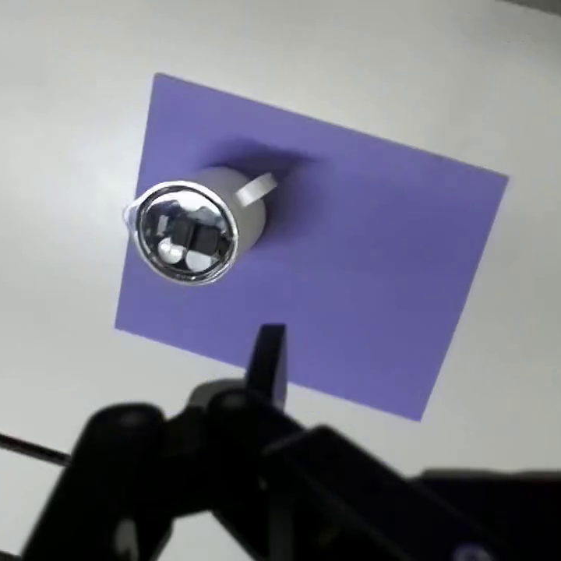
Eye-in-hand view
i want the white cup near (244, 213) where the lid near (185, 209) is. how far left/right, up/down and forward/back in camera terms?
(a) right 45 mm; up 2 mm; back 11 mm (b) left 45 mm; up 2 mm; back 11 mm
(b) left 45 mm; up 2 mm; back 11 mm
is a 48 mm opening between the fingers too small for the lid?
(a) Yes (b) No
(a) Yes
